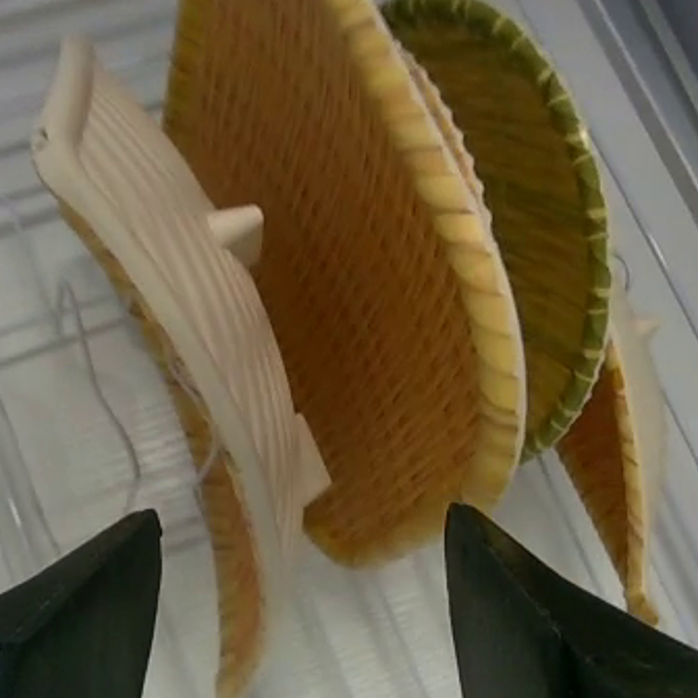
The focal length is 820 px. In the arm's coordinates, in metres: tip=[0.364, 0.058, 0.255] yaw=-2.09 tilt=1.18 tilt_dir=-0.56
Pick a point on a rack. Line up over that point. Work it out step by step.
Rack: at (23, 424)
Where the gripper would land: (287, 578)
Error right in the image ≈ -0.117 m
Error up in the image ≈ 0.085 m
Image right, in the arm's axes = (cos(yaw), sin(yaw)) = (cos(-2.09), sin(-2.09)) = (-0.496, -0.868)
Image up, in the arm's axes = (-sin(yaw), cos(yaw)) = (0.868, -0.496)
Move = error right * image right + error up * image up = -0.117 * (-0.496, -0.868) + 0.085 * (0.868, -0.496) = (0.132, 0.059) m
Target = tip + move = (0.364, 0.058) + (0.132, 0.059) = (0.496, 0.117) m
Distance to move = sqrt(0.132^2 + 0.059^2) = 0.145 m
Already lined up (within 0.02 m)? 0.145 >= 0.02, so no
